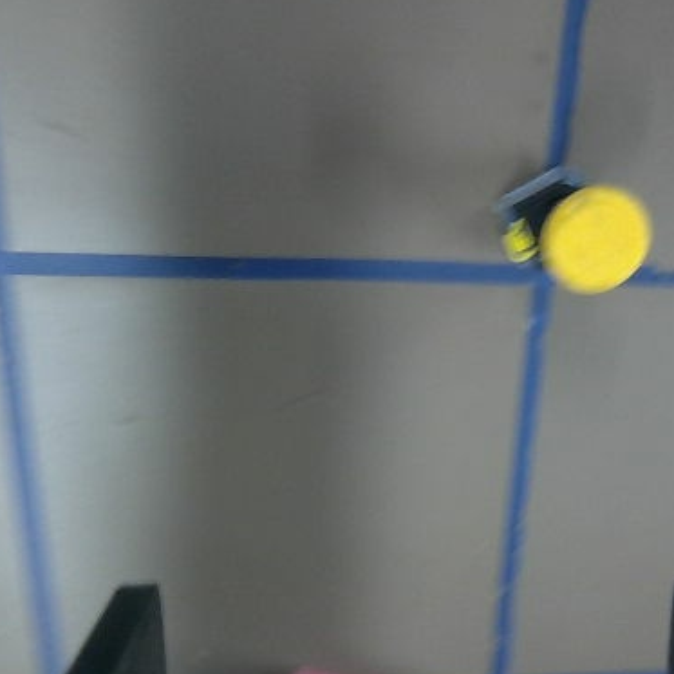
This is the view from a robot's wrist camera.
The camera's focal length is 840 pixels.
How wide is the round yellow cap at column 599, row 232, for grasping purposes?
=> ~0.039 metres.
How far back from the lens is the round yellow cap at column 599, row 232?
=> ~0.315 metres.
